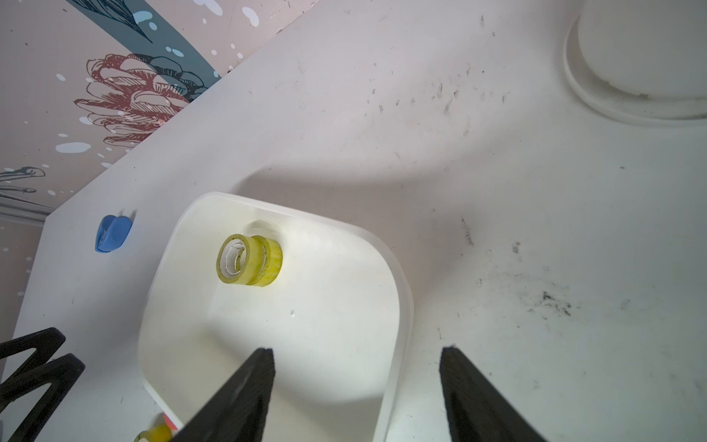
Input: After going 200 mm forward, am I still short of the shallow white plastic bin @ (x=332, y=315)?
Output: no
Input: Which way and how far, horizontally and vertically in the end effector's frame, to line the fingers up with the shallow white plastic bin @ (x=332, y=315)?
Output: Shift 21 mm to the left and 84 mm down.
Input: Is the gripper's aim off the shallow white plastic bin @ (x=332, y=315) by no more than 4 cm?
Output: no
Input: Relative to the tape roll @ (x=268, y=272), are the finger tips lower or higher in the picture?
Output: In the picture, the finger tips appear lower than the tape roll @ (x=268, y=272).
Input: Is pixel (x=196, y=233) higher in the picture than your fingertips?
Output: Yes.
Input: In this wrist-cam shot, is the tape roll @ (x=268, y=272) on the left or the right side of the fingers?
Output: Pretty sure it's left.
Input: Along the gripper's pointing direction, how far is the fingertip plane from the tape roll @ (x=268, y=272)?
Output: About 136 mm, forward only.
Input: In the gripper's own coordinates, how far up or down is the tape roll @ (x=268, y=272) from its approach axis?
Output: The up/down move of the end effector in its own frame that lines it up with the tape roll @ (x=268, y=272) is 68 mm down.
